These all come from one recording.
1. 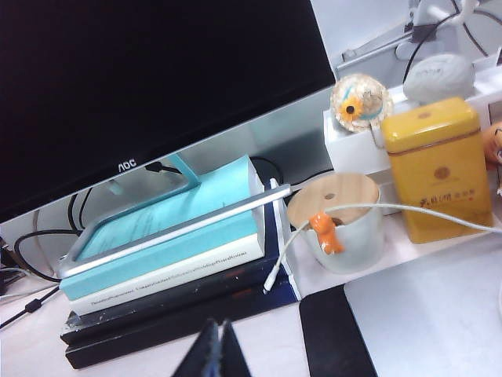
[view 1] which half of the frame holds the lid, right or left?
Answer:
Right.
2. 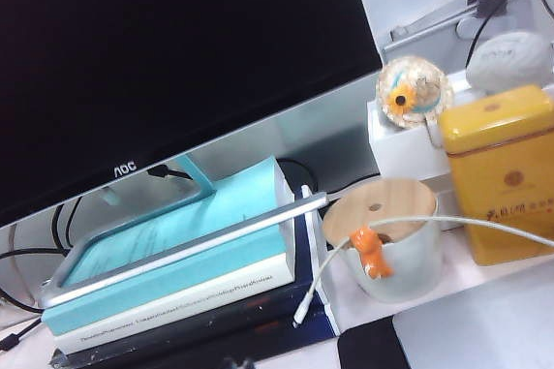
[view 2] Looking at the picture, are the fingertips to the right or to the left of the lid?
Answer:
Left.
